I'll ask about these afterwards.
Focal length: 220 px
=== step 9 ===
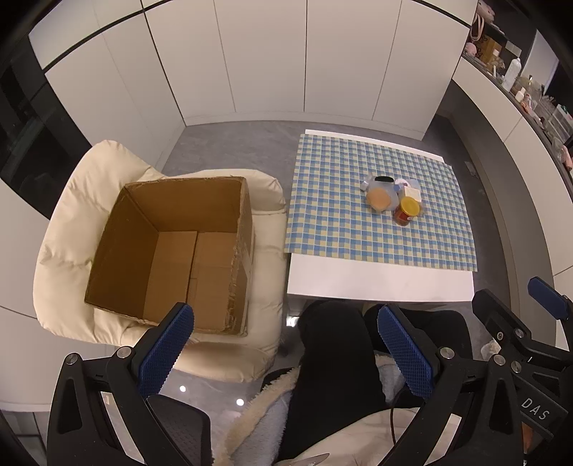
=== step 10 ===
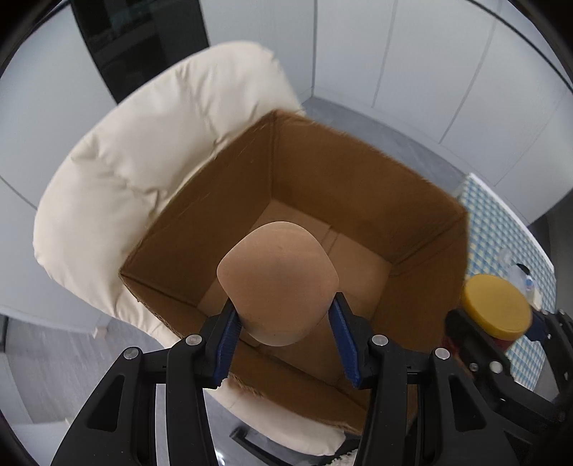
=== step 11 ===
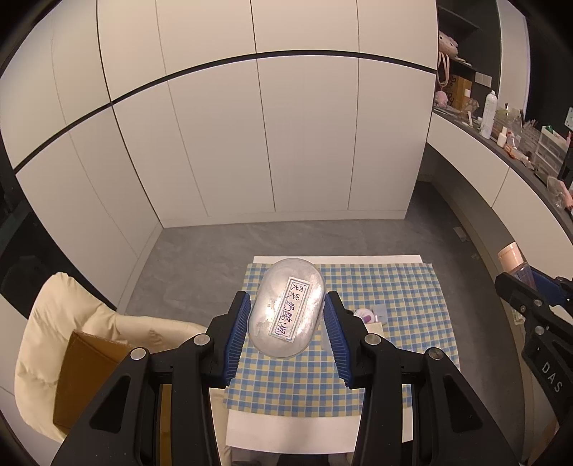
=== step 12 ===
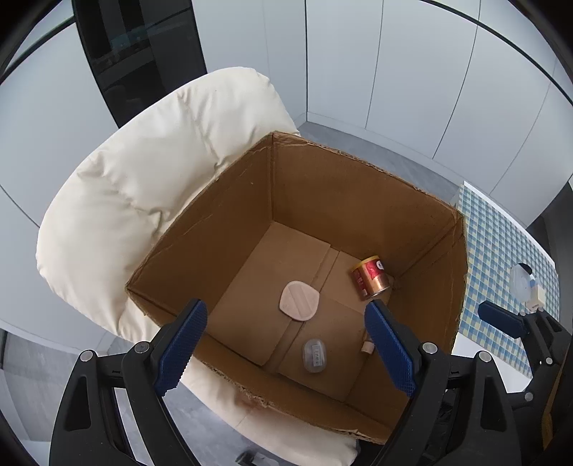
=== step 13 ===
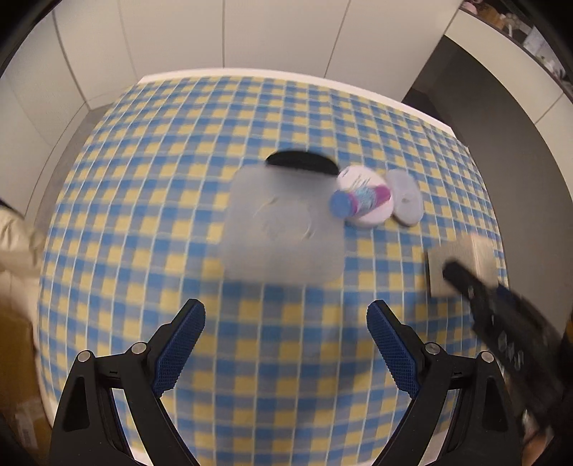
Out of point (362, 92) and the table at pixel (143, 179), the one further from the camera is point (362, 92).
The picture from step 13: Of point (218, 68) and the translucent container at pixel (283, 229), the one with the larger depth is point (218, 68).
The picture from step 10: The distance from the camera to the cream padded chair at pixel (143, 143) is 23.4 cm.
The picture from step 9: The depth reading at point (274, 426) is 29.6 cm.
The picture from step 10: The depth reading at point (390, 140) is 108.2 cm.
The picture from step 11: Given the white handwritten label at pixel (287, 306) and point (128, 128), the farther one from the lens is point (128, 128).
